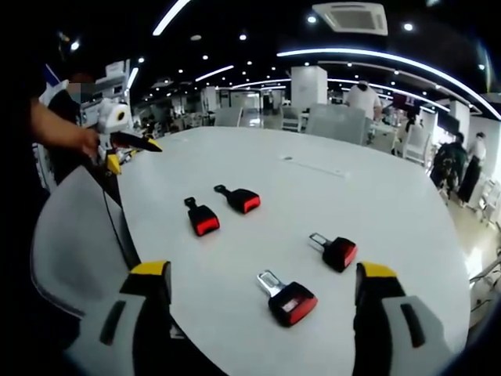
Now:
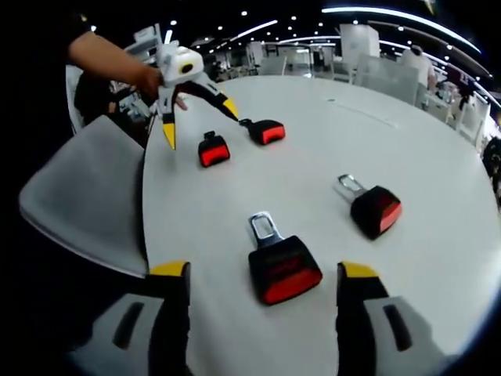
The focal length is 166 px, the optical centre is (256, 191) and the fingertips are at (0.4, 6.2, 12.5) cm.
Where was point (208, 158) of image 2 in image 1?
[202, 229]
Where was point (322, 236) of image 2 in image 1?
[307, 277]
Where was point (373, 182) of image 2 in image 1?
[334, 232]
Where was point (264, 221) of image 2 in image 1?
[268, 275]
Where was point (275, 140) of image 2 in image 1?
[253, 208]
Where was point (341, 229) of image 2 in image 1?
[318, 270]
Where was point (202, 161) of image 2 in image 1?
[197, 231]
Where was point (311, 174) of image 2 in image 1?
[287, 235]
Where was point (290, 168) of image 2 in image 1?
[270, 232]
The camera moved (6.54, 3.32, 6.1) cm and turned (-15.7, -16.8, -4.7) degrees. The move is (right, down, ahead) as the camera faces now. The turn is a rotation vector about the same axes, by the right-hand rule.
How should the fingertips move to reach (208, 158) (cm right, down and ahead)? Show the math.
Match in image 1: (202, 229)
Lens distortion: small
Corrected for the turn = (202, 229) rotated by (15.7, 16.8, 4.7) degrees = (252, 180)
Shift in x = 252 - 208 = 44 px
Pixels from centre = 252 - 256 = -4 px
Depth = (focal length * move right - pixels from centre * move ahead) / shift = (166 * 6.54 - (-4) * 6.1) / 44 = (1085.64 - (-24.4)) / 44 = 1110.04 / 44 = 25.2 cm
Right of the camera ~ -7.6 cm
Down from the camera ~ -5.3 cm
Offset = (right, down, depth) - fingertips = (-7.6, -5.3, 25.2) - (0.4, 6.2, 12.5) = (-8.0, -11.5, 12.7) cm
Between the fingers? no
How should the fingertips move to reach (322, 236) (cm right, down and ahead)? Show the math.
Match in image 1: (307, 277)
Lens distortion: too large to triangulate
Depth by eye ~ 15.3 cm
Right of the camera ~ 6.6 cm
Down from the camera ~ 4.5 cm
Offset = (right, down, depth) - fingertips = (6.6, 4.5, 15.3) - (0.4, 6.2, 12.5) = (6.2, -1.7, 2.8) cm
Between the fingers? no
